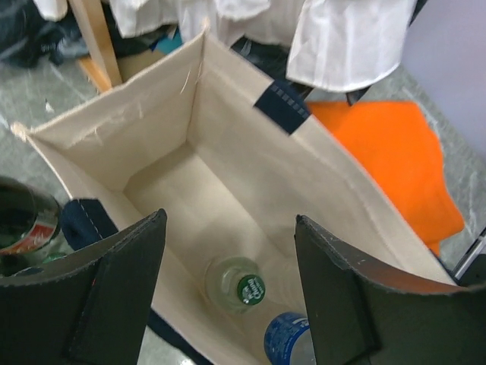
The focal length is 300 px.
[request] A crop window starts centred on the image; to move it farther from the orange cloth seen at (389, 136), should it slide left or right?
[reply] left
[request] Moving sideways, through which edge could the orange cloth seen at (389, 136) leave the frame after the shorter trip: right or left?
[reply] right
